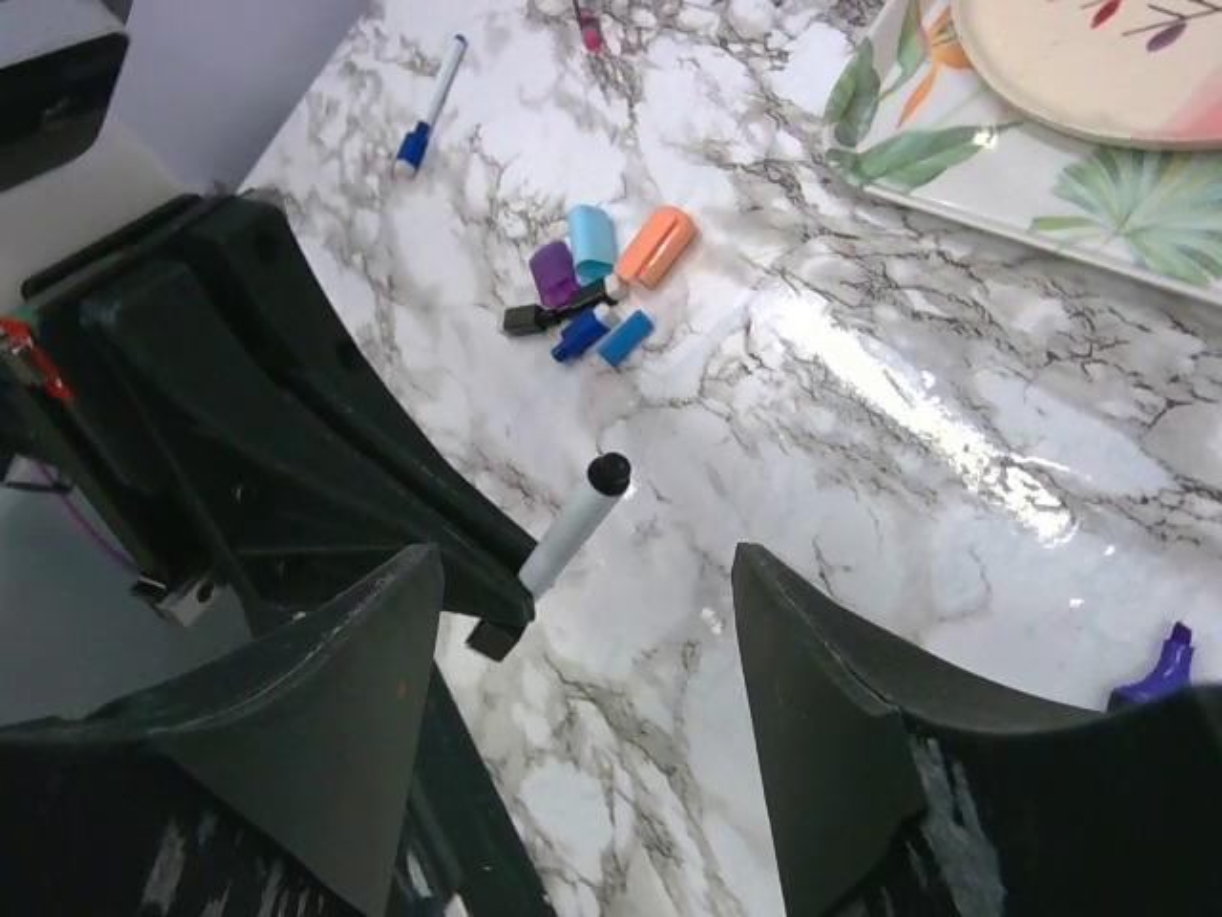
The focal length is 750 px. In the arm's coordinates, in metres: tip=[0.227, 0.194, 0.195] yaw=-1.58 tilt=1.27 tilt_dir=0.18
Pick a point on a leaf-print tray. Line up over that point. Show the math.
Leaf-print tray: at (923, 134)
Going straight down, the gripper lands at: (843, 644)
Error right in the picture ≈ 0.064 m
Error up in the picture ≈ 0.213 m
Picture right, in the arm's axes = (cos(yaw), sin(yaw)) = (cos(-1.58), sin(-1.58)) = (-0.009, -1.000)
Picture up, in the arm's axes = (-sin(yaw), cos(yaw)) = (1.000, -0.009)
Move = error right × picture right + error up × picture up = 0.064 × (-0.009, -1.000) + 0.213 × (1.000, -0.009) = (0.212, -0.066) m
New position = tip + move = (0.227, 0.194) + (0.212, -0.066) = (0.439, 0.128) m
Length of the move = √(0.212² + (-0.066)²) = 0.222 m
Lined up to begin with (within 0.02 m)? 0.222 ≥ 0.02, so no
